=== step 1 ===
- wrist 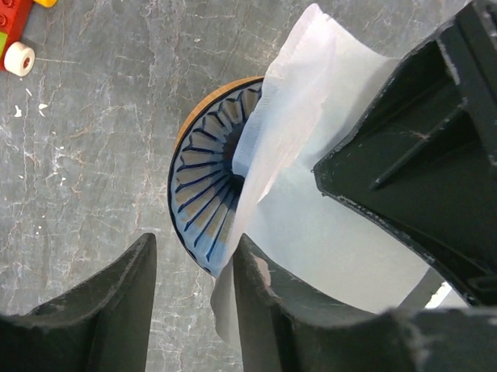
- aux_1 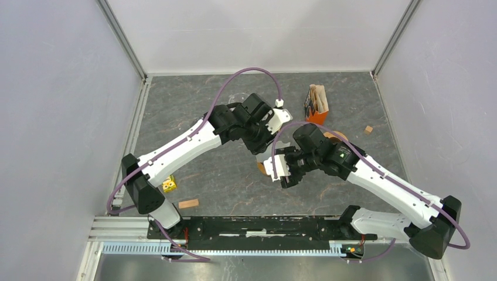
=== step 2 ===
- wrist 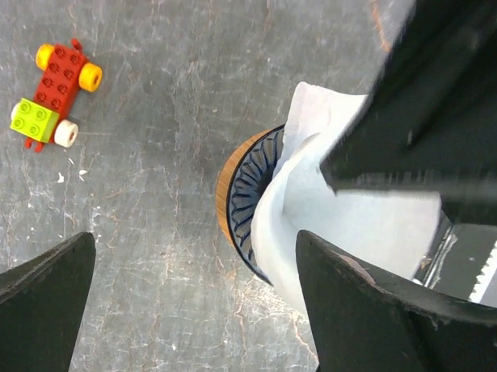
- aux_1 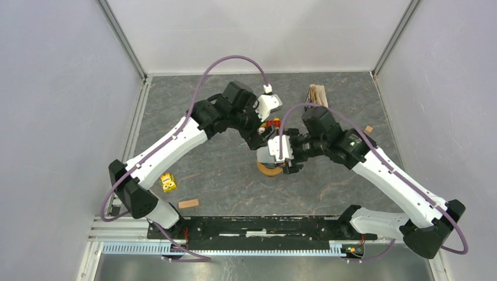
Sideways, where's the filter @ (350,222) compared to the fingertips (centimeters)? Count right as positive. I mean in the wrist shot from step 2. 7.5
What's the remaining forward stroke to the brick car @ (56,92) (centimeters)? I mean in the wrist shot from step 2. 22.2
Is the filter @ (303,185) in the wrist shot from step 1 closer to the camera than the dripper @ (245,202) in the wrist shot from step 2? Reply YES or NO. YES
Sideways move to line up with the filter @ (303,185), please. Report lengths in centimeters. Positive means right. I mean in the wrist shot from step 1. 4.8
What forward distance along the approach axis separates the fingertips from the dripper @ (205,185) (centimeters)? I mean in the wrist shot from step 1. 3.4
